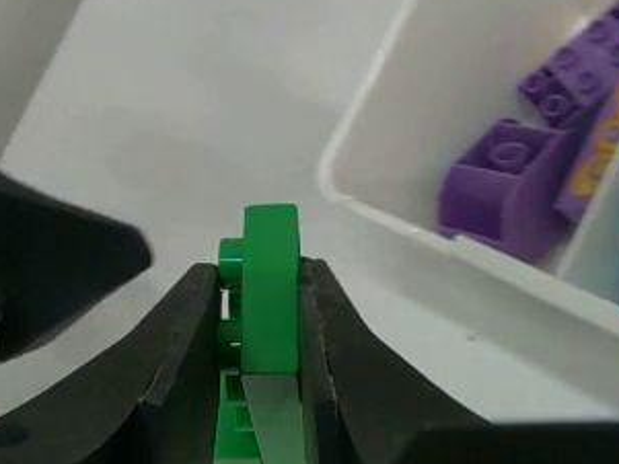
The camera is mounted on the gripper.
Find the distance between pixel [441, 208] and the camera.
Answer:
Estimated at 0.308 m.
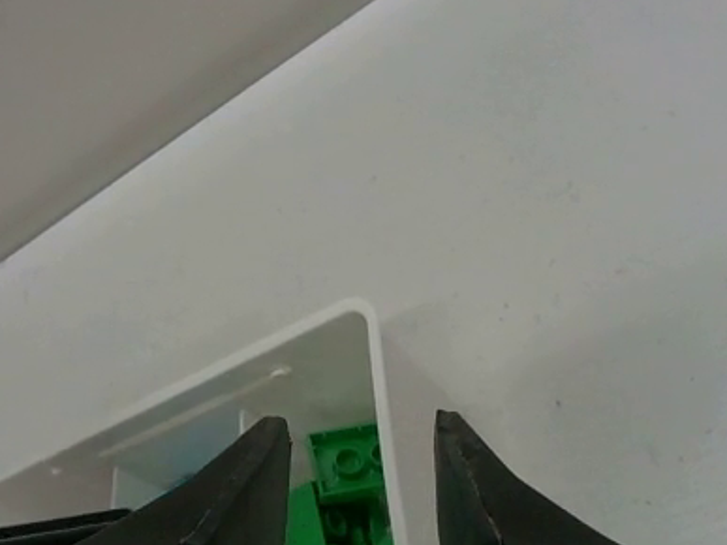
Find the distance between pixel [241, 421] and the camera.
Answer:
Estimated at 0.329 m.
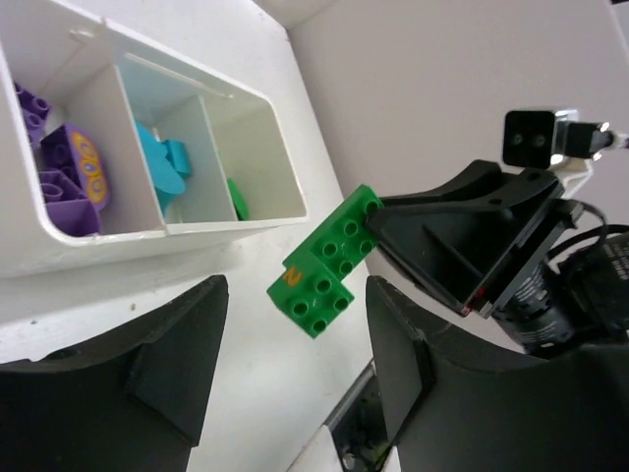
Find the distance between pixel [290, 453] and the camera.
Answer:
Estimated at 0.401 m.
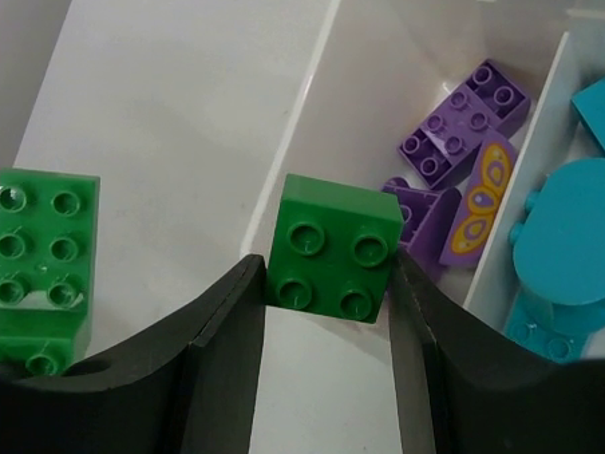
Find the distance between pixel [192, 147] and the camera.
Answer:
Estimated at 0.401 m.
